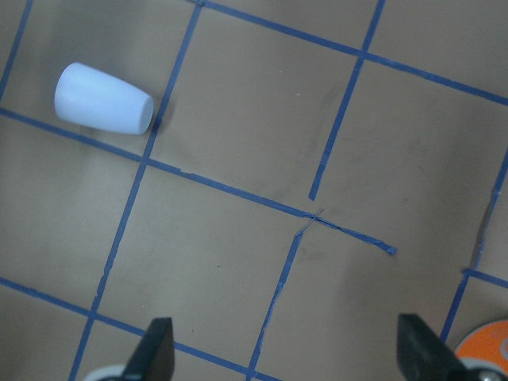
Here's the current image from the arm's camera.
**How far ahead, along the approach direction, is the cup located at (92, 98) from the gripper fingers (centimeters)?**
The cup located at (92, 98): 31.7 centimetres.

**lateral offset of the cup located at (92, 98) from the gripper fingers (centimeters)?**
Looks like 22.0 centimetres to the left.

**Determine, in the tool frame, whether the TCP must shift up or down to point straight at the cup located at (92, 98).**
You'd move up.

